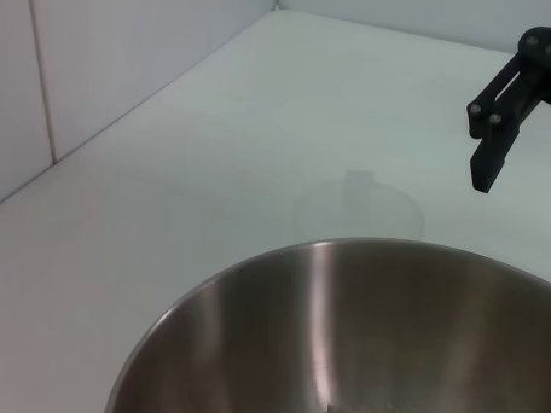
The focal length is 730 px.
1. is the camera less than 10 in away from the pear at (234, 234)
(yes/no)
I can't answer that: there isn't a pear in the photo.
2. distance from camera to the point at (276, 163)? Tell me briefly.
Somewhere near 22 in.
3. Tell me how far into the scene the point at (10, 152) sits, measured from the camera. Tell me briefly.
About 20 in from the camera.
